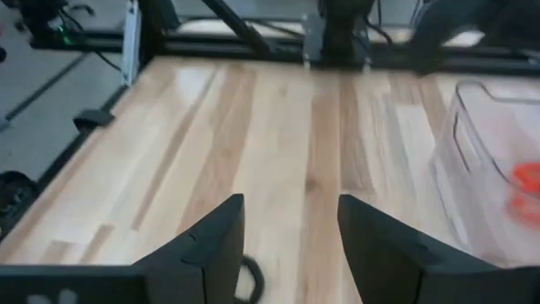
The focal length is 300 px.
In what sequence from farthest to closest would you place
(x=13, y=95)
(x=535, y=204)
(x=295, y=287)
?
(x=13, y=95), (x=535, y=204), (x=295, y=287)

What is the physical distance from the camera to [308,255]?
296mm

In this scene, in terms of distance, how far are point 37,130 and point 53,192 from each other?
1685mm

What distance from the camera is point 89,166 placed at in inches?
15.00

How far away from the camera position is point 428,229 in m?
0.315

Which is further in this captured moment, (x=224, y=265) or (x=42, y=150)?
(x=42, y=150)

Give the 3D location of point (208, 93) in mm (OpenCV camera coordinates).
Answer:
(-102, -98, 493)

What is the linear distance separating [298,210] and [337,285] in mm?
88

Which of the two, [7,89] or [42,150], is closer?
[42,150]

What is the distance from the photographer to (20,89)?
193.7cm

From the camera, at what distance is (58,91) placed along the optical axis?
1.918 meters

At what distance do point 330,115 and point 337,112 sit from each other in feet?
0.046

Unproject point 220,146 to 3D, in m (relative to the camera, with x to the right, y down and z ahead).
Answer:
(-0.068, -0.008, 0.405)

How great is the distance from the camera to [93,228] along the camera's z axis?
317mm

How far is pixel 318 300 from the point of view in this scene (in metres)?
0.266

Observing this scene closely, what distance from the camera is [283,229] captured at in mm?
316

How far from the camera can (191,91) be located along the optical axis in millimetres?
497

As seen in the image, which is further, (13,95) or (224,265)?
(13,95)

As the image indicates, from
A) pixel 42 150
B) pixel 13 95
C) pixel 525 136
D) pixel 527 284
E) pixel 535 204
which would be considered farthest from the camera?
pixel 13 95

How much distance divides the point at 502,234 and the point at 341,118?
23.4 centimetres

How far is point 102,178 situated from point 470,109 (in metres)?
0.535

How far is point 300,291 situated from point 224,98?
1.044 ft

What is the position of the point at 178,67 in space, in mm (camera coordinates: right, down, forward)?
(-172, -158, 553)
